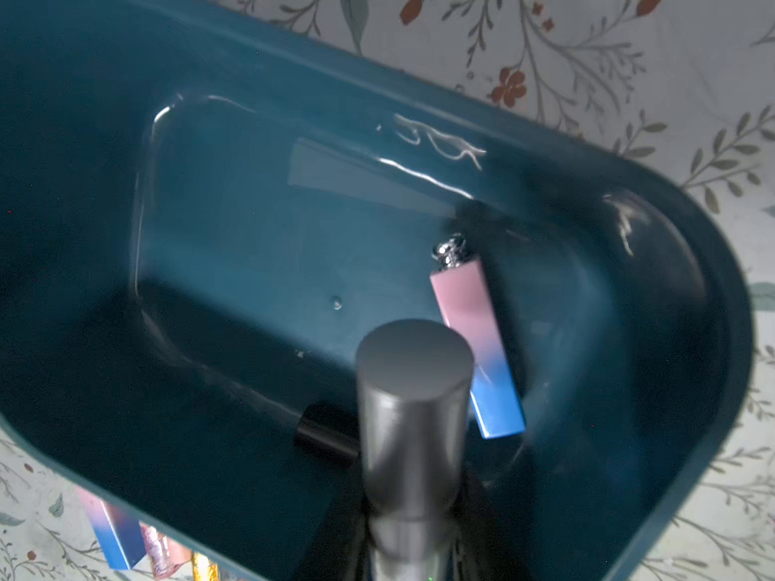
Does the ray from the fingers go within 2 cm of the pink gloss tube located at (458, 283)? no
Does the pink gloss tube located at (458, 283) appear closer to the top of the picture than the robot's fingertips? Yes.
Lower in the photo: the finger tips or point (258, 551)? Point (258, 551).
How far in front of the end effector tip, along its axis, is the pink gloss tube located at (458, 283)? 4.8 cm.
